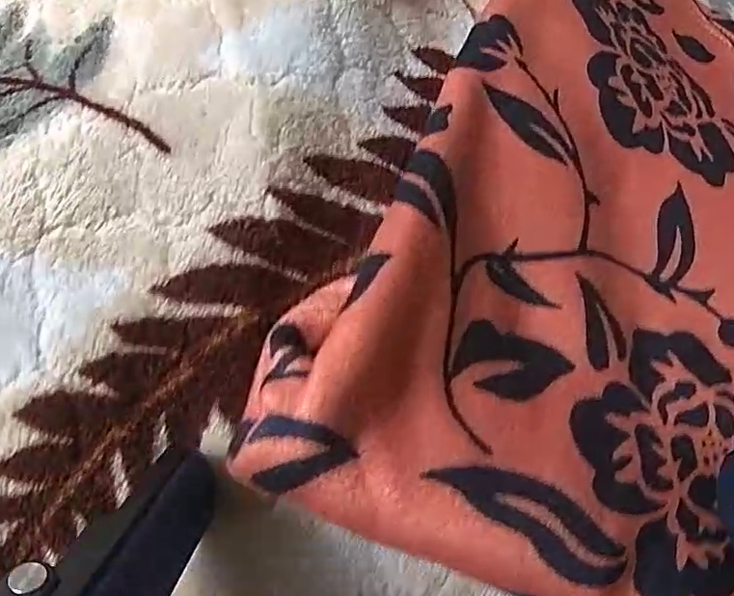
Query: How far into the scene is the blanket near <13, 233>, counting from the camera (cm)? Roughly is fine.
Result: 12
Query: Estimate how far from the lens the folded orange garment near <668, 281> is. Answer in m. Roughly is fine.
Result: 0.14
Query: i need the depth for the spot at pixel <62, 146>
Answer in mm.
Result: 129
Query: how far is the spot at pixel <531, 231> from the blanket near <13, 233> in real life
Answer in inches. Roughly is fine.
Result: 5
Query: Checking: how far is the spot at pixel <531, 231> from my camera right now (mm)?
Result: 132
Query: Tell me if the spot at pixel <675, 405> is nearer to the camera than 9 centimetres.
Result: nope
